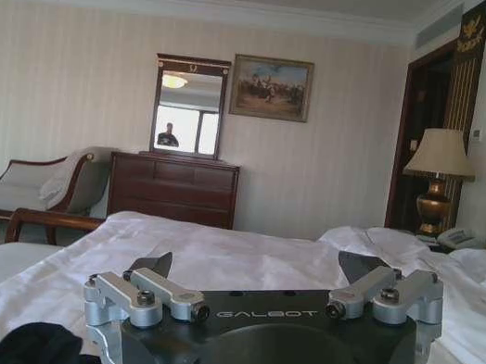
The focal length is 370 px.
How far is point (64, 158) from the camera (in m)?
3.697
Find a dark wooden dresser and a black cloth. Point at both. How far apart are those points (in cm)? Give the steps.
Dark wooden dresser: pixel (175, 188), depth ~ 326.4 cm
Black cloth: pixel (37, 359), depth ~ 44.2 cm
Difference across the image ~ 30.7 cm
Depth difference = 326.4 - 44.2 = 282.2 cm
Distance = sqrt(difference across the image**2 + depth difference**2) = sqrt(30.7**2 + 282.2**2) = 283.9 cm
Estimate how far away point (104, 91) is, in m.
3.670
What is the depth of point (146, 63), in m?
3.656
